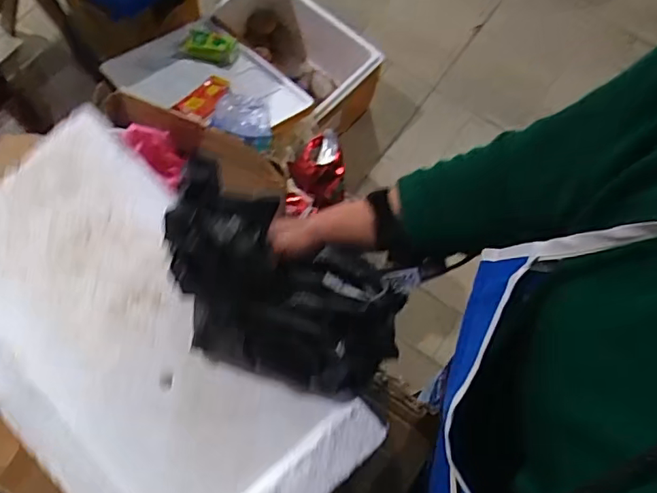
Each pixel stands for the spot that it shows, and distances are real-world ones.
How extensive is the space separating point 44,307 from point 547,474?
51.2 centimetres

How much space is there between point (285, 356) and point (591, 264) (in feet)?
1.037

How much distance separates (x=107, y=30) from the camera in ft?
5.010

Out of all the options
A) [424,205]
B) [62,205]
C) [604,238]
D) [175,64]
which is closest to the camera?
[604,238]

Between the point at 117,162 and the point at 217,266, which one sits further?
the point at 117,162

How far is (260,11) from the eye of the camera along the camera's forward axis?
1579 mm

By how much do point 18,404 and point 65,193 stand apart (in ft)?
0.782

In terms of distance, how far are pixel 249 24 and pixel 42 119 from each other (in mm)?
637

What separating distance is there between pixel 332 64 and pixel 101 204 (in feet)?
4.093

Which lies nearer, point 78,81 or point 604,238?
point 604,238

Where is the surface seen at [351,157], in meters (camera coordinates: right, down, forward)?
(0.066, -0.264, 1.657)

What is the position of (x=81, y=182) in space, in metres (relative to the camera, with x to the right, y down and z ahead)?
(-0.287, -0.073, 0.610)

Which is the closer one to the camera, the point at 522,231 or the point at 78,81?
the point at 522,231

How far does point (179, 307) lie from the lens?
57.5cm

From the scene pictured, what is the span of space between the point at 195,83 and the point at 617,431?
127.8cm

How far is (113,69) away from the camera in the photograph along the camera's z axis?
131.0 cm

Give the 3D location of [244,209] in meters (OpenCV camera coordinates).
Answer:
(-0.085, -0.036, 0.536)

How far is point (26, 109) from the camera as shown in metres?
1.364

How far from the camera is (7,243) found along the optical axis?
57.8 cm

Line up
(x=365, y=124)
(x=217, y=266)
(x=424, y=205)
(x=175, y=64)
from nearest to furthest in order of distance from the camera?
1. (x=217, y=266)
2. (x=424, y=205)
3. (x=175, y=64)
4. (x=365, y=124)

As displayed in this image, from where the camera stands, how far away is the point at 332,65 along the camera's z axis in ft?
5.654

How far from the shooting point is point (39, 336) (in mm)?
551

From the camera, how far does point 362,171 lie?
5.526 feet
